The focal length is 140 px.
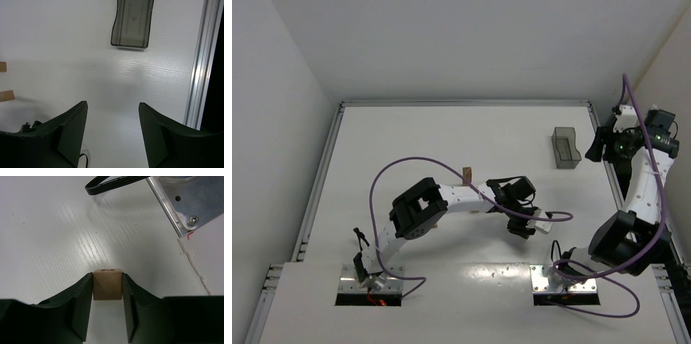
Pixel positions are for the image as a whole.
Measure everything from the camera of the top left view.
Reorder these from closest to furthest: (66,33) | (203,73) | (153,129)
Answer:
(153,129)
(203,73)
(66,33)

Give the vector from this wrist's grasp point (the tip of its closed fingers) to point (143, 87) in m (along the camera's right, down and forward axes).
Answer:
(0.078, -0.016, 0.211)

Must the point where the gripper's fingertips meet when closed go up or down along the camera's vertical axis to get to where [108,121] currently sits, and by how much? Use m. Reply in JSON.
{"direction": "down", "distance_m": 0.077}

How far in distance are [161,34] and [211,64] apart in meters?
0.146

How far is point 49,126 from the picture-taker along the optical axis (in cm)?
8.0

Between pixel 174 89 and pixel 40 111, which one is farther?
pixel 40 111

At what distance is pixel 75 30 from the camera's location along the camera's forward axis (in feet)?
1.226

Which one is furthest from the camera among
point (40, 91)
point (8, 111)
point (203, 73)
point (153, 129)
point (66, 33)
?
point (8, 111)

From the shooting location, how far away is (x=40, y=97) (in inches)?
16.30

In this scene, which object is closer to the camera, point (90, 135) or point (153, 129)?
point (153, 129)

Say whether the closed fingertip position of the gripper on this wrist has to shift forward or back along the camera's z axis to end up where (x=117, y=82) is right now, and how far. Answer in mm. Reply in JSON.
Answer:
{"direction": "forward", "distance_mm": 221}

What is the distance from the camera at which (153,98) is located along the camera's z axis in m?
0.358

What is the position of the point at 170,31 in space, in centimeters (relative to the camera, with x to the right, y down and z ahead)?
(13.6, -13.3, 33.4)

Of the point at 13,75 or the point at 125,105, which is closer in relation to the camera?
the point at 125,105

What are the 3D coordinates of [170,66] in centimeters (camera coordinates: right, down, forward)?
(13.9, -4.8, 34.3)

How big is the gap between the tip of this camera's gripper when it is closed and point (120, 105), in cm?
23.0

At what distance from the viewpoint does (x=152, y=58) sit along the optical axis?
1.142 feet

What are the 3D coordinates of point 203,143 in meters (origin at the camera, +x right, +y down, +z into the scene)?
(0.029, 0.019, 0.045)

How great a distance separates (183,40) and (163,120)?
1.004ft

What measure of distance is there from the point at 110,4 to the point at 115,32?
70mm

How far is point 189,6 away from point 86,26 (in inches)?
10.17

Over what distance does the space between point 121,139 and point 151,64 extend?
22.0 centimetres

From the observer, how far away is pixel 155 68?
1.146 ft

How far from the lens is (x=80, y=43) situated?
1.231ft

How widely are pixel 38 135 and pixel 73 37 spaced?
1.184 ft

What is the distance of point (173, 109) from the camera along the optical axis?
0.353 meters

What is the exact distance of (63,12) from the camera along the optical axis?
1.224 ft
